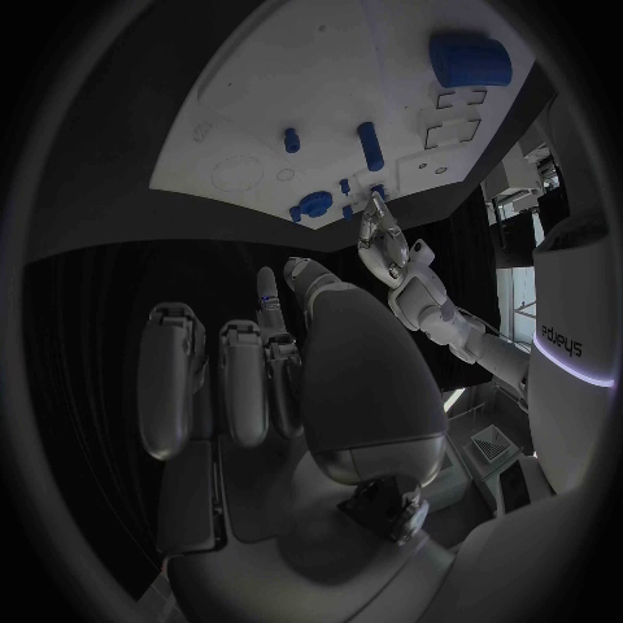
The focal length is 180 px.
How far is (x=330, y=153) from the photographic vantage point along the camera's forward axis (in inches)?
6.30

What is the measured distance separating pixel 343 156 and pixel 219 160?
135 millimetres

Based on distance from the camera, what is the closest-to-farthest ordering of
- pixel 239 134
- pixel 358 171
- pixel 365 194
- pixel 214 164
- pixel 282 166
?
pixel 239 134, pixel 214 164, pixel 282 166, pixel 358 171, pixel 365 194

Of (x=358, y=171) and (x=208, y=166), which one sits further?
(x=358, y=171)

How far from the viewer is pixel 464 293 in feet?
3.572

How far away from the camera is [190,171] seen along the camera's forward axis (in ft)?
0.442

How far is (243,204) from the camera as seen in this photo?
0.240 meters

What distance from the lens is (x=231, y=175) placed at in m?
0.170

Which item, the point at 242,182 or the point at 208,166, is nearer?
the point at 208,166

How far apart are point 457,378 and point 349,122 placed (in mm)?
1529

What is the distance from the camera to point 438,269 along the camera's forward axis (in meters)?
1.207

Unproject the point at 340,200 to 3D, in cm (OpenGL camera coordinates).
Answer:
(6.5, 17.4, -31.5)

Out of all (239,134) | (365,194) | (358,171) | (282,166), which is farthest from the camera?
(365,194)

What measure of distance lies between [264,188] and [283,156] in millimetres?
79

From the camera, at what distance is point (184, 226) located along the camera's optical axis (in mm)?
236

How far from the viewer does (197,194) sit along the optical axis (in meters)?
0.174

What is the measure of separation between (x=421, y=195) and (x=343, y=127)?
336 millimetres

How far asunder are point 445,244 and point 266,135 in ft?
5.311

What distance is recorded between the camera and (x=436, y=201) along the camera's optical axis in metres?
0.383

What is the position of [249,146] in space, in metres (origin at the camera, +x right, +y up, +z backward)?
(-0.057, 0.130, -0.137)

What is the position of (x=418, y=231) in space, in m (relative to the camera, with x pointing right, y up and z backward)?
(0.950, 0.540, -1.260)

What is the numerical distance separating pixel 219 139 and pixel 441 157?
0.961ft

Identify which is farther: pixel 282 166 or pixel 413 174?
pixel 413 174
